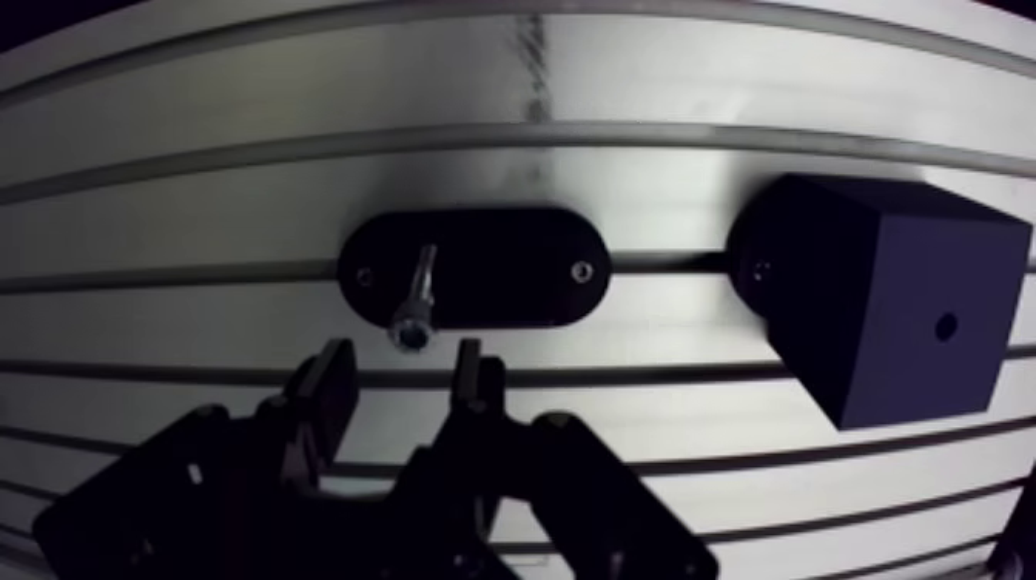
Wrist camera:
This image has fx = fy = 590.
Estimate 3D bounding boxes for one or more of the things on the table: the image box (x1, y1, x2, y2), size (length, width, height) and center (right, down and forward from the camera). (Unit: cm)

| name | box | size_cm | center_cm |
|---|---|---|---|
| black block with hole | [728, 174, 1031, 429] | [9.8, 7.5, 7.1] | [13.1, -0.3, 19.2] |

